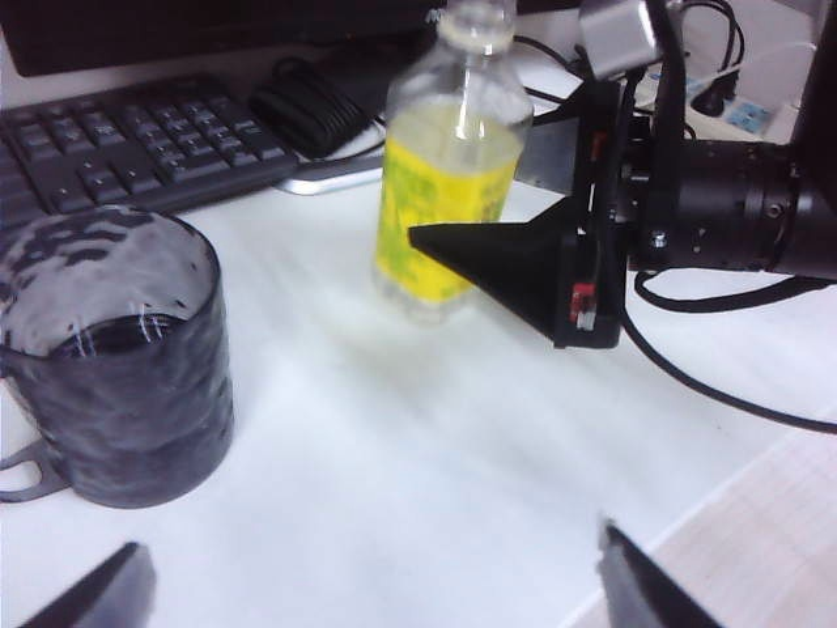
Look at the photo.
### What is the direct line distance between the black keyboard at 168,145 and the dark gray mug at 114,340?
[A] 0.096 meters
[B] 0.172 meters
B

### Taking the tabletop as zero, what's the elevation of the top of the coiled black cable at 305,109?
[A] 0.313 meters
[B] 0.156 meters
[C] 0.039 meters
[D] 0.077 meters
C

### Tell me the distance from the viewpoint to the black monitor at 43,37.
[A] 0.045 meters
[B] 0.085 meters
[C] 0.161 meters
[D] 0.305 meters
D

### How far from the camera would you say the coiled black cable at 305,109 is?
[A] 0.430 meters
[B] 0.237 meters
A

